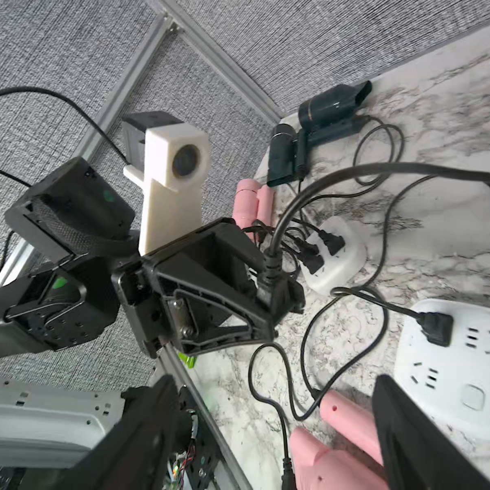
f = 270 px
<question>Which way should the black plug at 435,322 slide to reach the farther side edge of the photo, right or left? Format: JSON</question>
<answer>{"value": "left"}</answer>
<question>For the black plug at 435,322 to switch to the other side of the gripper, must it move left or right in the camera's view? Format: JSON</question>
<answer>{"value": "left"}</answer>
